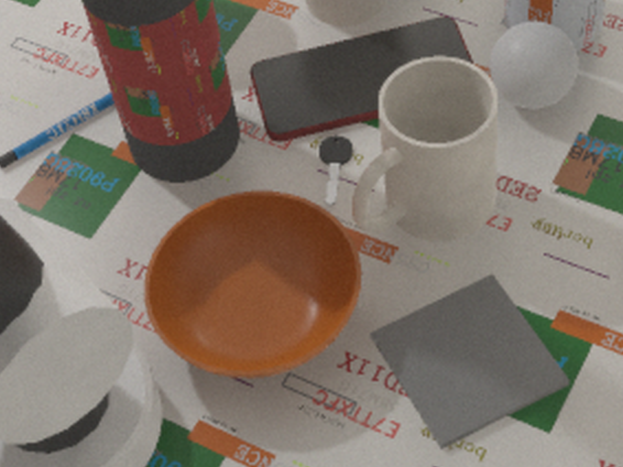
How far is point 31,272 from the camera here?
0.663m

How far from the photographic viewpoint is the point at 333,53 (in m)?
0.951

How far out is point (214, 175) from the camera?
0.910m

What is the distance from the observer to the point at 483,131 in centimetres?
79.0

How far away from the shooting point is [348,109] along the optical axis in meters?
0.921

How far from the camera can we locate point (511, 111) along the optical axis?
3.010 feet
